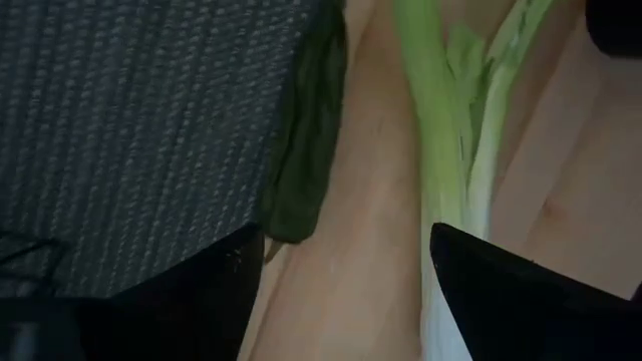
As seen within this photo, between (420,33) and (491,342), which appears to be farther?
(420,33)

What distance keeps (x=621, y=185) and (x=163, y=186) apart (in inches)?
14.17

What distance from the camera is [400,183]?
0.23 meters

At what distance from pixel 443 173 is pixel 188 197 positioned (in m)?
0.15

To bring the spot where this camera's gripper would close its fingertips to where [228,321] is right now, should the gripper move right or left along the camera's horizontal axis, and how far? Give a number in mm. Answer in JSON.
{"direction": "left", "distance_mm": 32}

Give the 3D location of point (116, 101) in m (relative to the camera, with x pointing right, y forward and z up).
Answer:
(-0.112, 0.174, 0.044)

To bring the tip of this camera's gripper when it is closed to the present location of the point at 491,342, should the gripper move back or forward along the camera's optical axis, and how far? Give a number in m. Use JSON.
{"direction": "back", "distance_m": 0.033}

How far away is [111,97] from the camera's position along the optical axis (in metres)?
0.17

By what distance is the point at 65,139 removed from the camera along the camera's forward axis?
17.3cm

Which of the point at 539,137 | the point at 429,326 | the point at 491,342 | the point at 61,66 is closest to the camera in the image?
the point at 491,342

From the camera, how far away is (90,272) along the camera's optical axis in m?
0.19

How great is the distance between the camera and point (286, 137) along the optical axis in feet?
0.62

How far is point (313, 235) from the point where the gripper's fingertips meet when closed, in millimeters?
114

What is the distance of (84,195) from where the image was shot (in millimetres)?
182

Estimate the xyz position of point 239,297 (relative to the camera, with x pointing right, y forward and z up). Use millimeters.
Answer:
(-21, 82, -29)

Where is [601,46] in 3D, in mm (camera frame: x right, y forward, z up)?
(195, 226, 96)

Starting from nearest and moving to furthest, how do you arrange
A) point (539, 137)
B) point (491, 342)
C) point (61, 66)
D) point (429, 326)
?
1. point (491, 342)
2. point (61, 66)
3. point (429, 326)
4. point (539, 137)

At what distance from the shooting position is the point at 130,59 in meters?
0.17

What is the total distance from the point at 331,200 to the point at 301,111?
6.5 centimetres

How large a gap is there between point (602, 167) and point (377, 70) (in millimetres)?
215

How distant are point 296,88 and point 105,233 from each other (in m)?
0.14

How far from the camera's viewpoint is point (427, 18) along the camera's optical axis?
18.7cm

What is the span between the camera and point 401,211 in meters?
0.23

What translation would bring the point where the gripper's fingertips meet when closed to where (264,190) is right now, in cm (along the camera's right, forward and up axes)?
(-4.7, 9.3, 1.5)

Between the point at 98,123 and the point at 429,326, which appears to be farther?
the point at 429,326

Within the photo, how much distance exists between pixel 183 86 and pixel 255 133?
4.7 cm

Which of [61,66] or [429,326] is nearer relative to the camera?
[61,66]
